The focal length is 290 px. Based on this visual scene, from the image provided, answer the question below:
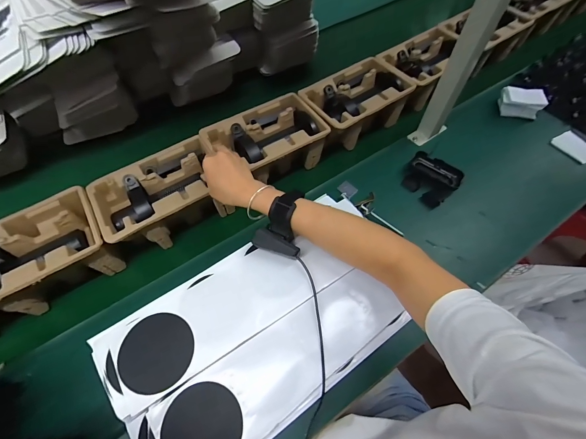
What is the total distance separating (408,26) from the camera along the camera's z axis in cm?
124.6

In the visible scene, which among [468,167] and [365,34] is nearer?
[468,167]

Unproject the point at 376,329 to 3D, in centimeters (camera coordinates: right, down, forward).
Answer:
(11.7, 15.5, 40.5)

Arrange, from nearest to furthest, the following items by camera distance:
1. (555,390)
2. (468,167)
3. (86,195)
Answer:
1. (555,390)
2. (86,195)
3. (468,167)

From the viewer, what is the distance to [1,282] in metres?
0.423

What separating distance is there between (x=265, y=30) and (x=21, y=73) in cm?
52.4

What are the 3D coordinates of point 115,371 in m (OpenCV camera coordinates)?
(-0.224, 0.192, 0.365)

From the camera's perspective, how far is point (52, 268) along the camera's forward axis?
437 millimetres

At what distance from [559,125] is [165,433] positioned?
97.3 centimetres

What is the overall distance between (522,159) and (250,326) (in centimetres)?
77.4

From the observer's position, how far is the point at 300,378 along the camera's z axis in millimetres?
376

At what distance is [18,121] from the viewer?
2.197 feet

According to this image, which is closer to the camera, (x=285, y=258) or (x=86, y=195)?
(x=285, y=258)

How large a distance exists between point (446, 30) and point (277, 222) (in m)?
0.688

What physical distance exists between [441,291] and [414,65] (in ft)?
1.959

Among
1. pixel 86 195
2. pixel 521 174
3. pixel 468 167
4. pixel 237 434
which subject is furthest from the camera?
pixel 468 167

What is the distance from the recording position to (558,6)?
2.589ft

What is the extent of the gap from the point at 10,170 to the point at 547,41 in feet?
4.751

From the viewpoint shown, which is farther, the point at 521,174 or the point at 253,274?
the point at 521,174

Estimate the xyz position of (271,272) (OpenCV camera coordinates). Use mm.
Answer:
(-31, 79, 430)

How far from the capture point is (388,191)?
0.611m

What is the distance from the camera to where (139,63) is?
67.3 centimetres

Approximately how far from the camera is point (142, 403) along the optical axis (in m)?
0.350
